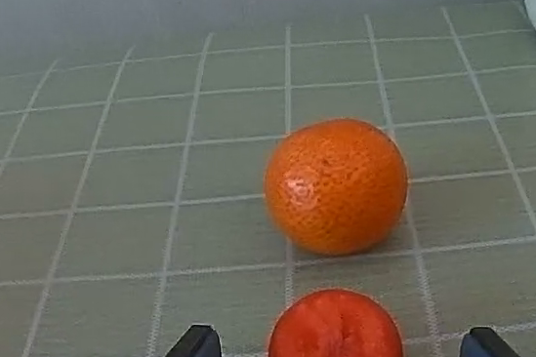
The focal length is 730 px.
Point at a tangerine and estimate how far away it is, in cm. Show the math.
Position in the image: (338, 178)
Opposite edges: (265, 199), (407, 176)
Apparent size = sqrt((407 - 265)^2 + (199 - 176)^2) = 144 px
Real size ≈ 4.0 cm
Distance = focal length * real size / apparent size = 730 * 4.0 / 144 = 20.3 cm
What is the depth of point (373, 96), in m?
0.29
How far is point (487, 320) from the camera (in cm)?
18.9
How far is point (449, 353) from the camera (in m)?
0.18
